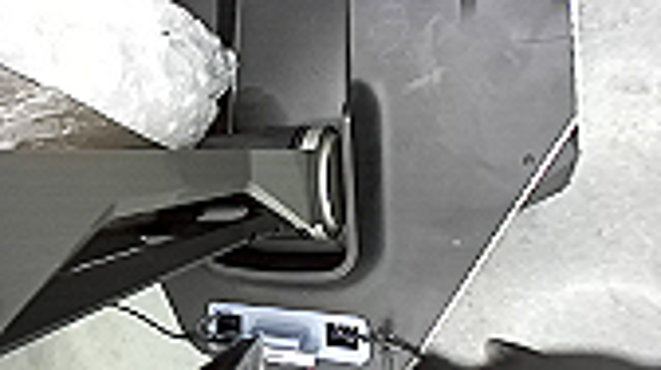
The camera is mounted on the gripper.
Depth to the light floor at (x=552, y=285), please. 61.4 centimetres.
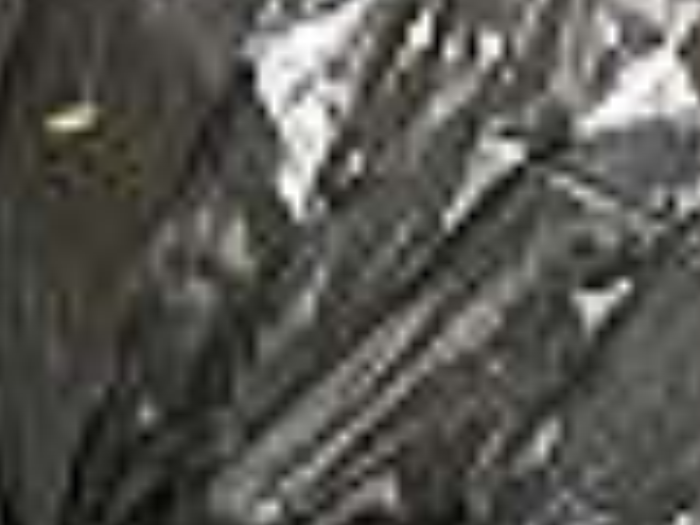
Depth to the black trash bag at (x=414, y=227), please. 13.9 centimetres.
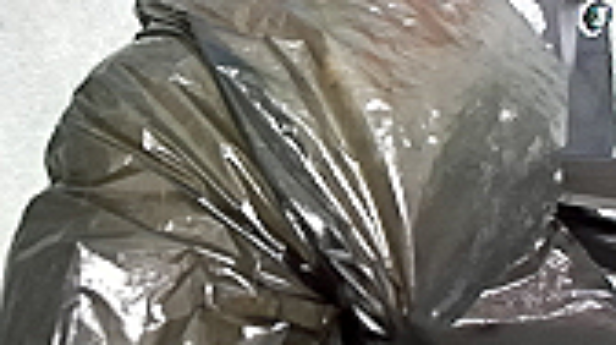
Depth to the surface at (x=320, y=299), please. 12.1 centimetres.
